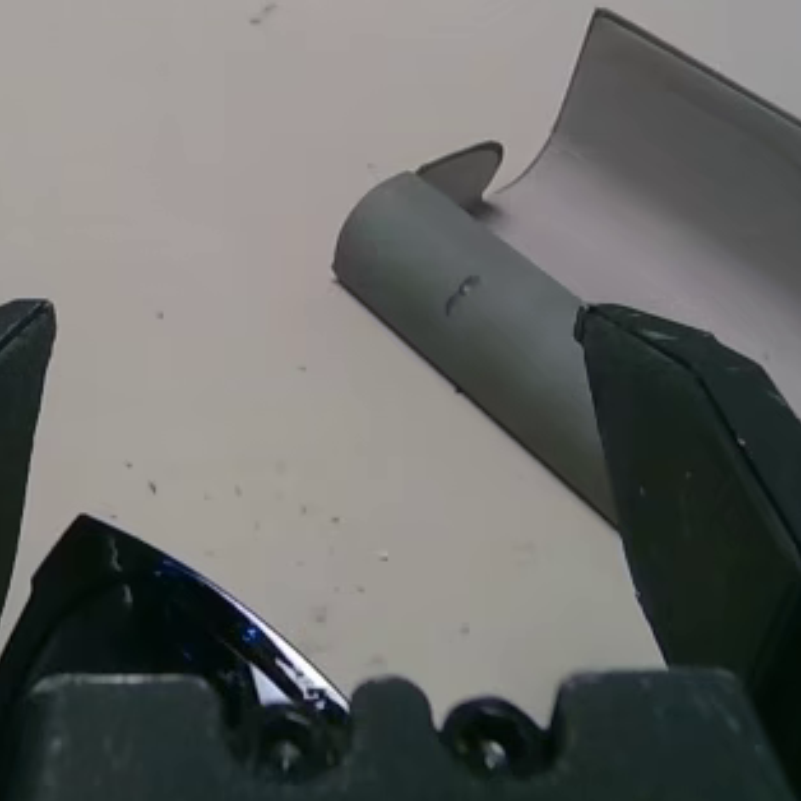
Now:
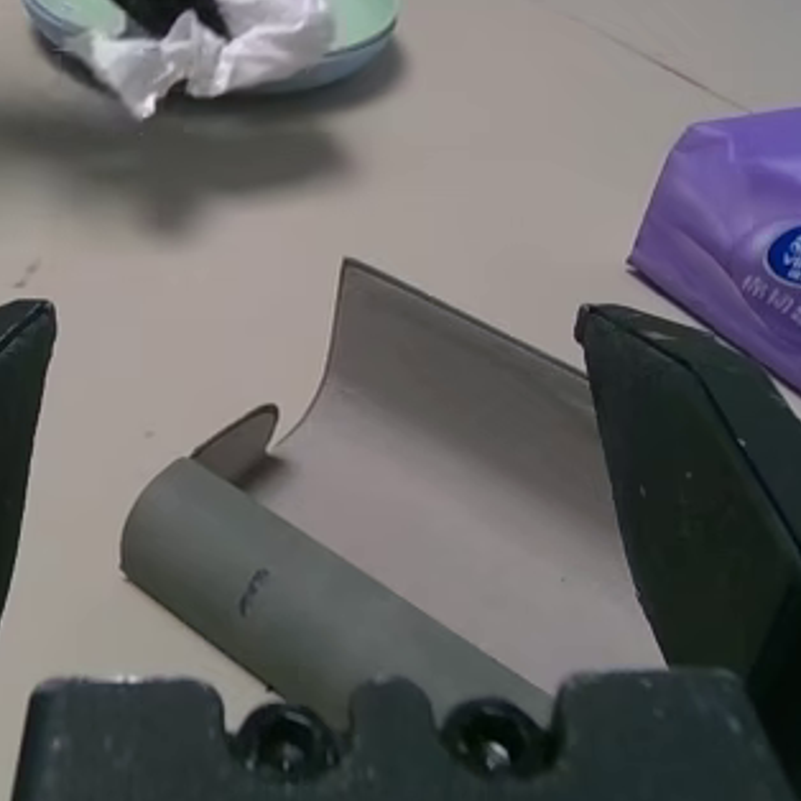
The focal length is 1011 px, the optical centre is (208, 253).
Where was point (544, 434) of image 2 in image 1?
[778, 213]
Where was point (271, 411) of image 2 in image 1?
[495, 150]
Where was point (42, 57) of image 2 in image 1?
out of view
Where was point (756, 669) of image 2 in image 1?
on the gripper
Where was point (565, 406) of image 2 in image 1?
out of view
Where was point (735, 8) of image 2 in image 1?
out of view
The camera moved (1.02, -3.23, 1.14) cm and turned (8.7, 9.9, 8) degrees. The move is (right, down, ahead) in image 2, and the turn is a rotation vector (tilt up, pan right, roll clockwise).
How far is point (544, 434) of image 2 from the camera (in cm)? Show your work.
In image 1: (778, 213)
Lens distortion: small
Corrected for the turn = (778, 213) rotated by (-8.7, -9.9, -8) degrees = (567, 302)
Parallax in y = 302 − 434 = -132 px
Pixels from centre = 302 − 253 = 49 px
Depth = (focal length × move down − pixels from centre × move ahead) / parallax = (1011 × (-3.23) − 49 × 1.14) / (-132) = (-3265.53 − 55.86) / (-132) = -3321.39 / (-132) = 25.2 cm
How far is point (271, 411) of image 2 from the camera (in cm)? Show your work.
In image 1: (495, 150)
Lens distortion: small
Corrected for the turn = (495, 150) rotated by (-8.7, -9.9, -8) degrees = (307, 279)
Parallax in y = 279 − 411 = -132 px
Pixels from centre = 279 − 253 = 26 px
Depth = (focal length × move down − pixels from centre × move ahead) / parallax = (1011 × (-3.23) − 26 × 1.14) / (-132) = (-3265.53 − 29.64) / (-132) = -3295.17 / (-132) = 25.0 cm
